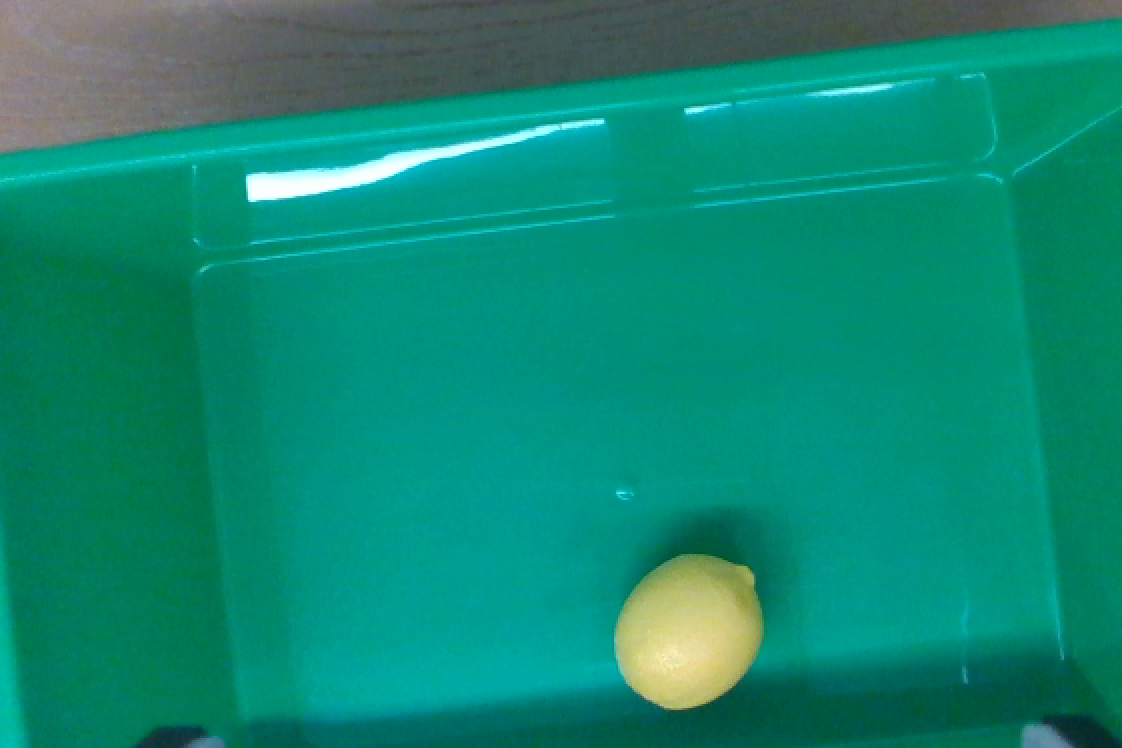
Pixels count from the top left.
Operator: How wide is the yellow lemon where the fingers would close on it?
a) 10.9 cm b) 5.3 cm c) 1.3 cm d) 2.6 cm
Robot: b
